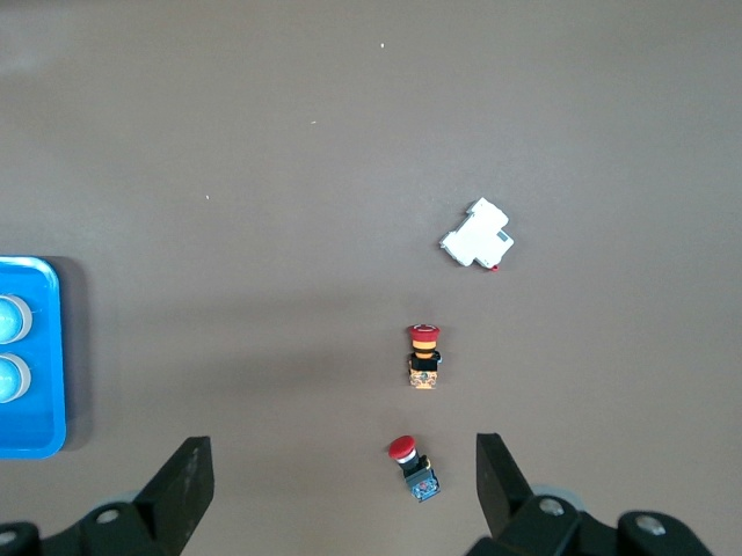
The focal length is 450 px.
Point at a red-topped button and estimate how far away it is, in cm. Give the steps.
Position in the image: (402, 446)
Edges: (388, 454), (414, 441)
Span in pixels = sqrt((414 - 388)^2 + (454 - 441)^2) = 29 px
Real span: about 3.8 cm
Depth = focal length * real span / span in pixels = 450 * 3.8 / 29 = 59.0 cm
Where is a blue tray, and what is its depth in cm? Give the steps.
Position in the image: (31, 419)
Edges: (33, 257), (33, 458)
Span in pixels = 458 - 257 = 201 px
Real span: about 26.3 cm
Depth = focal length * real span / span in pixels = 450 * 26.3 / 201 = 58.9 cm
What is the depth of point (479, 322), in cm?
58.6
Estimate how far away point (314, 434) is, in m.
0.602
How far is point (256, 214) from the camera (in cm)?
57.9
